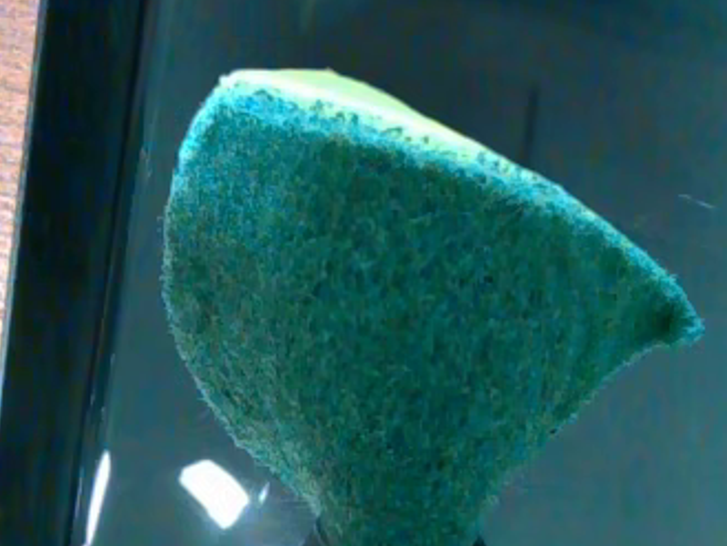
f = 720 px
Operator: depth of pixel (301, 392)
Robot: 3.0 inches
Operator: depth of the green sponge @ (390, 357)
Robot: 3.0 inches
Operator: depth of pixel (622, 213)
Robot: 6.6 inches
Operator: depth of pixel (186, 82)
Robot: 6.5 inches
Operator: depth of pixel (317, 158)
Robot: 3.0 inches
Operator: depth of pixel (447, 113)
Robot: 6.5 inches
